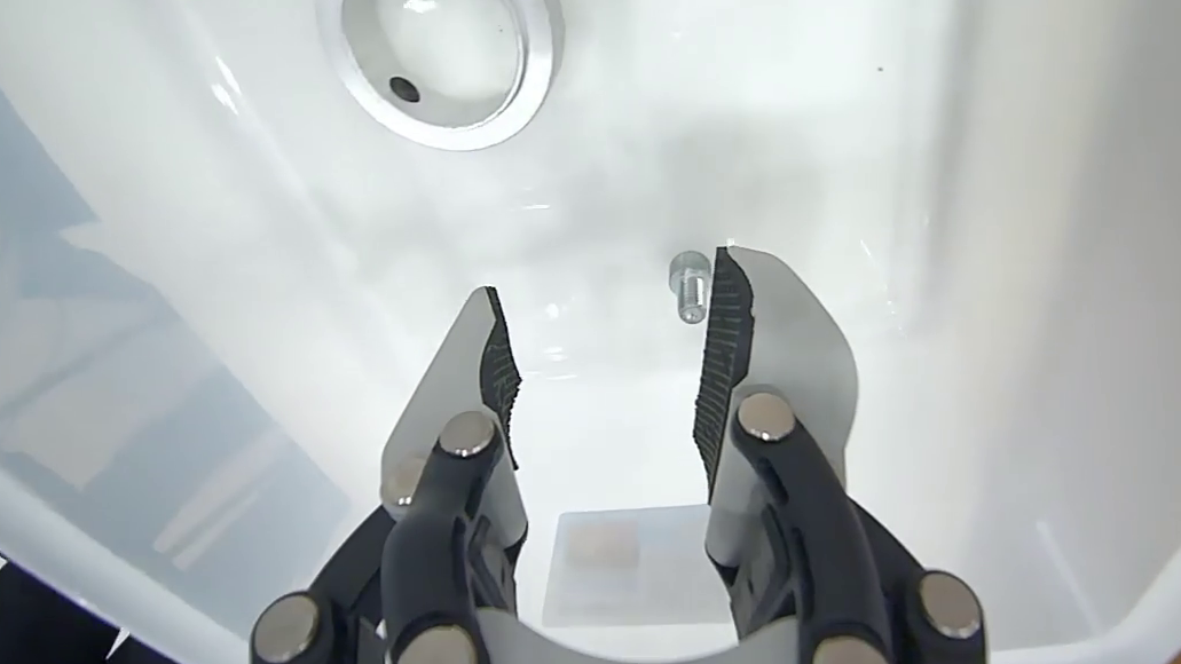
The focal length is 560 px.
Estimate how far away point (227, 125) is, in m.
0.140
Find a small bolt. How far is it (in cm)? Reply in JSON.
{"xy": [690, 283], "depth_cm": 15.7}
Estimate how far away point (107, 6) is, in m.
0.120
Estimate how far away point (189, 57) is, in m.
0.130
